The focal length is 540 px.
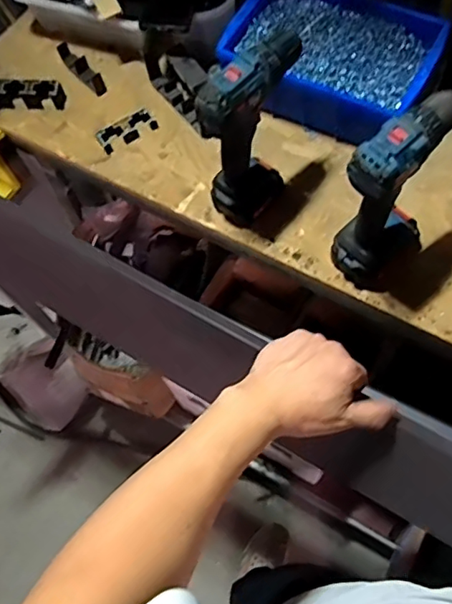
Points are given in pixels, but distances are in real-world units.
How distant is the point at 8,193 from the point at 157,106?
0.309 m

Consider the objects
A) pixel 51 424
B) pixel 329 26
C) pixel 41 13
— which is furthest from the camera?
pixel 51 424

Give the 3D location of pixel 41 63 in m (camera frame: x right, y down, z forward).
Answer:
(-0.294, -0.381, 0.958)

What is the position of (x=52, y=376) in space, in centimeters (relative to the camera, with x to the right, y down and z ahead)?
(-48.7, 21.7, 157.8)

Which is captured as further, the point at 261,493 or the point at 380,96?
the point at 261,493

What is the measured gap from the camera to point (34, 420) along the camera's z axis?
1638 millimetres

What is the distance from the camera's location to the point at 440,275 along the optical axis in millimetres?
719

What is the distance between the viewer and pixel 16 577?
140.3cm

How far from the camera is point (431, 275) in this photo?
716 millimetres

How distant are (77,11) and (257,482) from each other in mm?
1146

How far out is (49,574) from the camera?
330 mm

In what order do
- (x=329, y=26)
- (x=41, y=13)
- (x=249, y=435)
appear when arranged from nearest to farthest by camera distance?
1. (x=249, y=435)
2. (x=329, y=26)
3. (x=41, y=13)

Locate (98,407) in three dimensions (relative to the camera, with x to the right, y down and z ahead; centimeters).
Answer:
(-37.0, 31.2, 161.1)

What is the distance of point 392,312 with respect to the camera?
0.707 meters

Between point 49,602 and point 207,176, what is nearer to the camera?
point 49,602

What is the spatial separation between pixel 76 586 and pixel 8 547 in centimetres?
132.0

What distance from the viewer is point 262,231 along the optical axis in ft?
2.546

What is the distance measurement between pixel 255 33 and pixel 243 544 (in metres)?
1.190

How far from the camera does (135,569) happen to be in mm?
328

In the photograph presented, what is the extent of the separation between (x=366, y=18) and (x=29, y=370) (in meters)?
1.240

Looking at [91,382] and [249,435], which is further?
[91,382]

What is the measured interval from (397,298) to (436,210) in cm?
15.1

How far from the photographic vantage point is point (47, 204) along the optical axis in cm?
146.3
